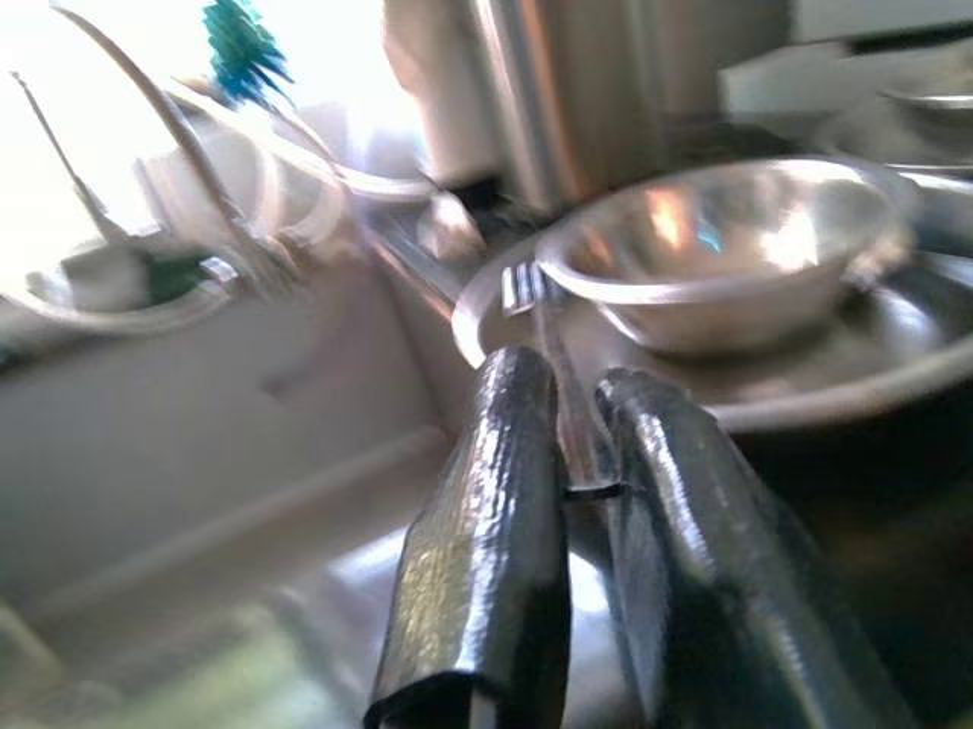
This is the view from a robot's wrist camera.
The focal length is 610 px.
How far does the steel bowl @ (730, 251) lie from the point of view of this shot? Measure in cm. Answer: 24.4
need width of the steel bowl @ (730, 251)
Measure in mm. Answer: 100
